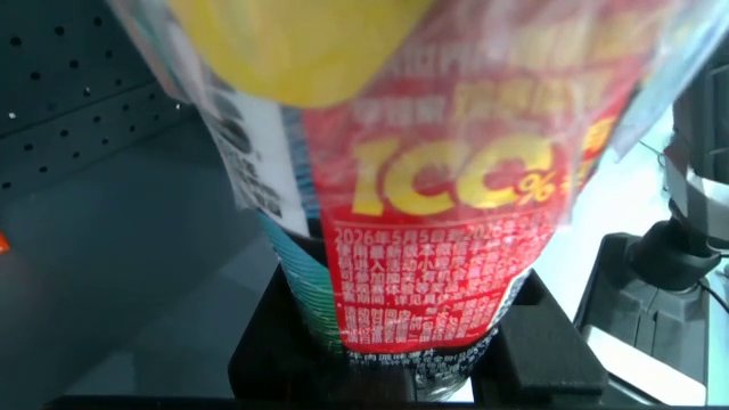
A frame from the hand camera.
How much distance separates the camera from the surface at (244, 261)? Depth: 27.5 cm.
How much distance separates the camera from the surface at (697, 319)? Depth: 42.7 cm.
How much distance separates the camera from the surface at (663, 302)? Depth: 43.5 cm.
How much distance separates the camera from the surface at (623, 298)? Depth: 43.6 cm.
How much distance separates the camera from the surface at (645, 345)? Depth: 39.8 cm.
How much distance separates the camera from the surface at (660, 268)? Depth: 43.1 cm.
